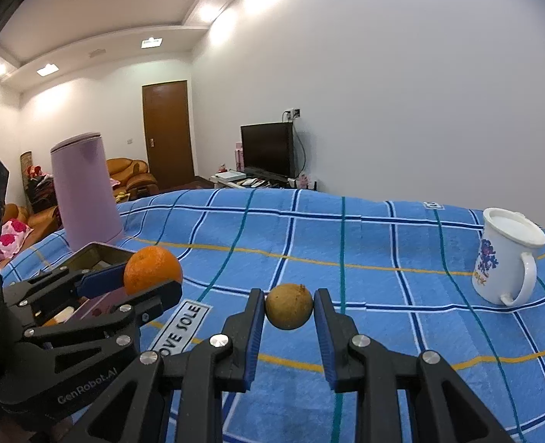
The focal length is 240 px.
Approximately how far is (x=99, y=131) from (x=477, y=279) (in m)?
4.774

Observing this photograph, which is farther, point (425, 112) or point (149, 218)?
point (425, 112)

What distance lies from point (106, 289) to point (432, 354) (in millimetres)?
200

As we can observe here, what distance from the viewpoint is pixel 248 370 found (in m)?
0.068

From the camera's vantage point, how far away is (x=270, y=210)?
0.380 meters

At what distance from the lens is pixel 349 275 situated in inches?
10.77

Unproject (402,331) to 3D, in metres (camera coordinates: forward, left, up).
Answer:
(0.178, -0.121, -0.102)

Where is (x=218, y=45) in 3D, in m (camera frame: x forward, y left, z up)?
(2.607, 0.810, 2.505)

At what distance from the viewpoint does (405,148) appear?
1.116m

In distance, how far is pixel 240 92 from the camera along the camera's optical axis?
2.402 meters

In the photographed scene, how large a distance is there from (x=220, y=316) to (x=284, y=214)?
0.196m

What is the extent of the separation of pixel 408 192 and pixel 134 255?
135.3cm

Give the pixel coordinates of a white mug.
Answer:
(505, 255)

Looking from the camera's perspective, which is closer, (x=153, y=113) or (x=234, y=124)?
(x=234, y=124)

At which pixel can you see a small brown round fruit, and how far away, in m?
[289,305], 0.109 m

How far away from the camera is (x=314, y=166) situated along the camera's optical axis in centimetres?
177.0

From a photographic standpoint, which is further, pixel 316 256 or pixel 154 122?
pixel 154 122

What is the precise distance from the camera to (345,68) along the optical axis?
1.260 metres

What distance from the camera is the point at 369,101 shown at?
1.208 m
